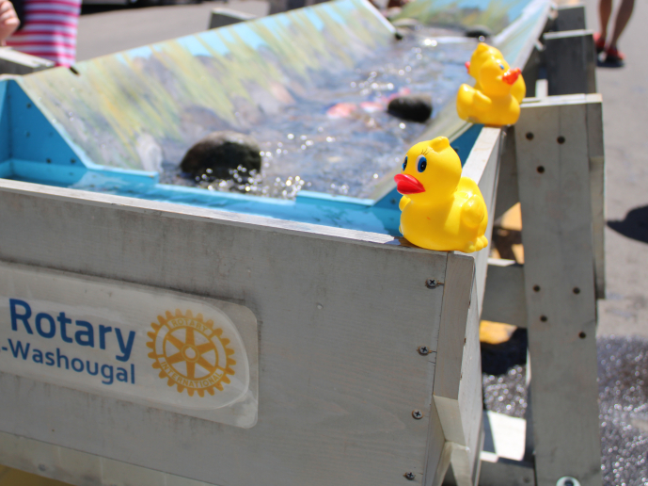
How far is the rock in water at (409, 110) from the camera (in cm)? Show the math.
Edges: (387, 108), (432, 108)
True span ≈ 21.9 cm
Span in the image = 432 - 387 = 45 px
Focal length ≈ 690 px
Distance = focal length × true span / span in the image = 690 × 21.9 / 45 = 335.8 cm
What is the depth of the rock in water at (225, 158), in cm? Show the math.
Edges: (181, 162), (261, 162)
True span ≈ 30.5 cm
Span in the image = 261 - 181 = 80 px
Distance = focal length × true span / span in the image = 690 × 30.5 / 80 = 263.1 cm
